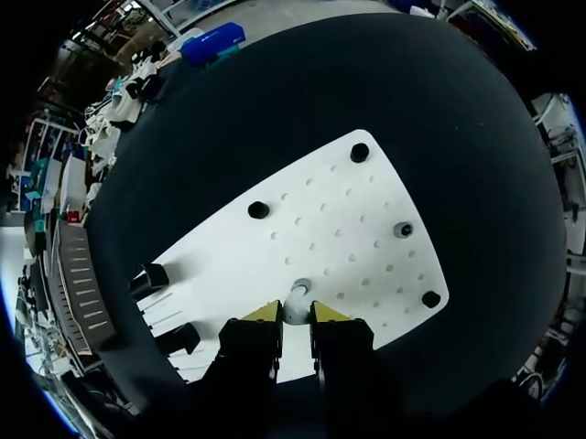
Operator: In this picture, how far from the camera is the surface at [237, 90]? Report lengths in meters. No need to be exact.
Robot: 0.15 m
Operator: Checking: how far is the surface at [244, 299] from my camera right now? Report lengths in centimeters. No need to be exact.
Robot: 14 cm
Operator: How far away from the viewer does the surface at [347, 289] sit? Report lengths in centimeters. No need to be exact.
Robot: 13 cm
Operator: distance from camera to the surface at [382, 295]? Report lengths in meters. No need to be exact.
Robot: 0.12 m
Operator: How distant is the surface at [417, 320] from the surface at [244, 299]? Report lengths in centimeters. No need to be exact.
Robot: 14 cm
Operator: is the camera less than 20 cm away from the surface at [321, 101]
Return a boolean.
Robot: True
